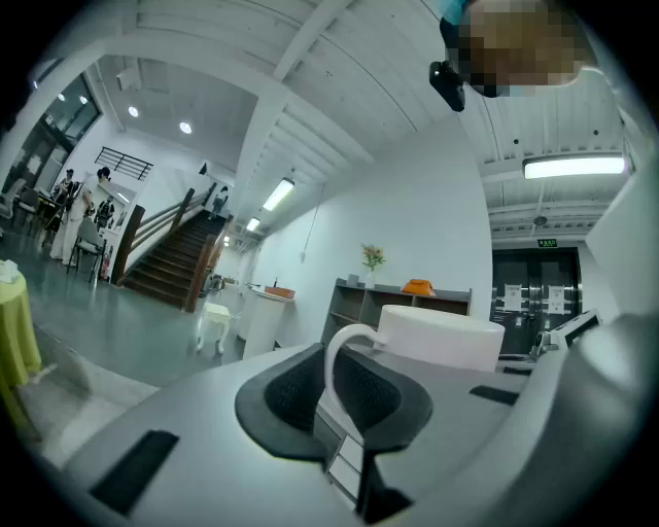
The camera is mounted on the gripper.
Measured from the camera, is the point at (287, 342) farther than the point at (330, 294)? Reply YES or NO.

YES

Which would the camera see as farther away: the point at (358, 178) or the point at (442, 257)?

point at (358, 178)

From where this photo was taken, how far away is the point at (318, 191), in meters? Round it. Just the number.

2.5

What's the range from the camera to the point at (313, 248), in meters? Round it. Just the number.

2.0

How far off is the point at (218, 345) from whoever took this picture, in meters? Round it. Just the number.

1.3

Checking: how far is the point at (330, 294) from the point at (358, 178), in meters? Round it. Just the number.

1.4

